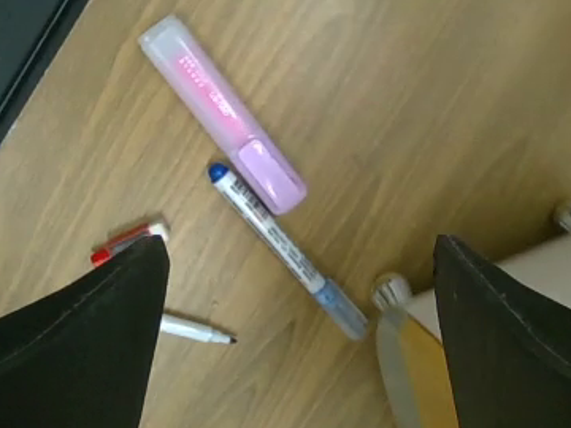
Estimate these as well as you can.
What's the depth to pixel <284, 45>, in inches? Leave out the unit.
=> 12.8
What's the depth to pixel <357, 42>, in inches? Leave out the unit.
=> 13.0
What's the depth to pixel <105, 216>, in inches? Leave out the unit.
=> 13.1
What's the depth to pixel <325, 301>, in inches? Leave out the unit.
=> 14.3
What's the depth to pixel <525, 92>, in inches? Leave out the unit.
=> 14.1
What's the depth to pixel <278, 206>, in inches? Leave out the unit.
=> 13.2
